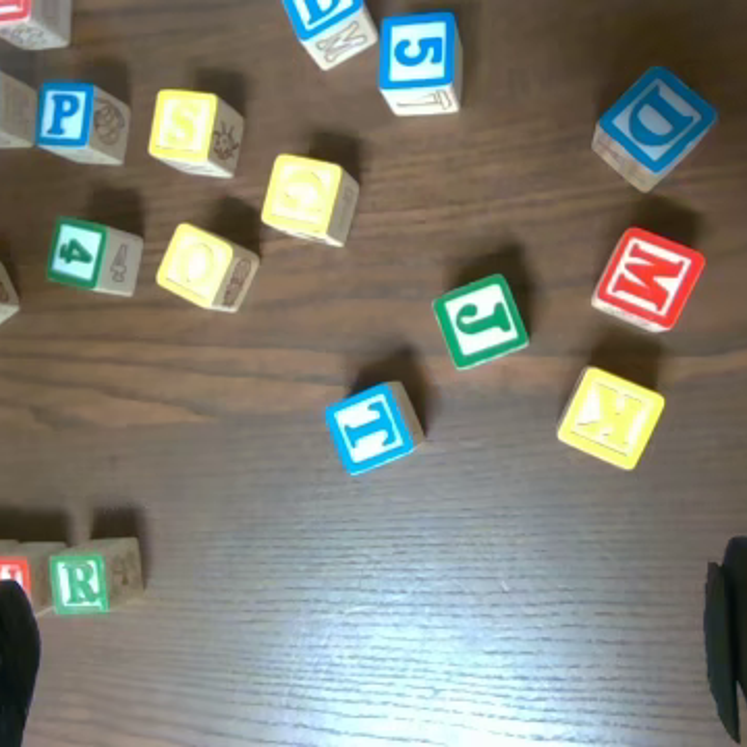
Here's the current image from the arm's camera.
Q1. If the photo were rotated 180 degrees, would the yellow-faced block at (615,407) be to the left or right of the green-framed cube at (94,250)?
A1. left

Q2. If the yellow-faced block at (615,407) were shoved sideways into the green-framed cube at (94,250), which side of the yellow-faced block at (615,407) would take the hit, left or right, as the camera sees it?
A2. left

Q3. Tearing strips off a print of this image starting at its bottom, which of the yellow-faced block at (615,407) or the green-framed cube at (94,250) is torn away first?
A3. the yellow-faced block

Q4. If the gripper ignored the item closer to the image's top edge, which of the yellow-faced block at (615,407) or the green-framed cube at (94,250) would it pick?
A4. the yellow-faced block

